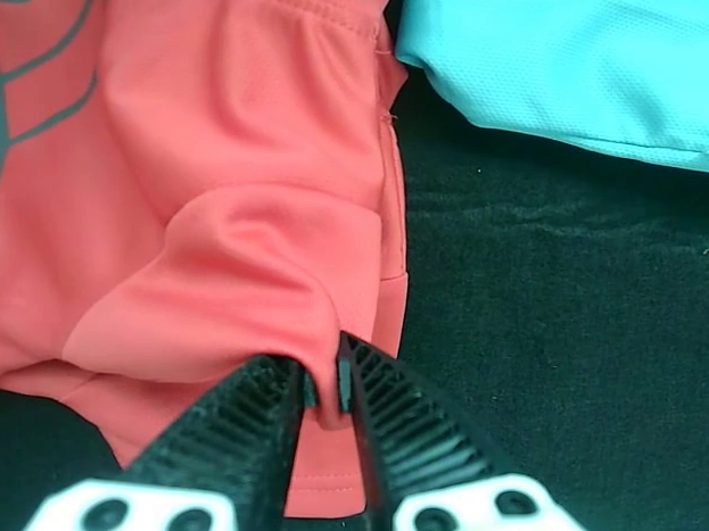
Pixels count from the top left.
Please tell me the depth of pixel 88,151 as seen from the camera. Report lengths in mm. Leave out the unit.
176
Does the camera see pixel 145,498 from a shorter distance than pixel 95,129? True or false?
true
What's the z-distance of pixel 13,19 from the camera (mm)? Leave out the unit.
171
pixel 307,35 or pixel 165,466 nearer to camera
pixel 165,466
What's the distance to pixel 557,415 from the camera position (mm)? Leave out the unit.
222
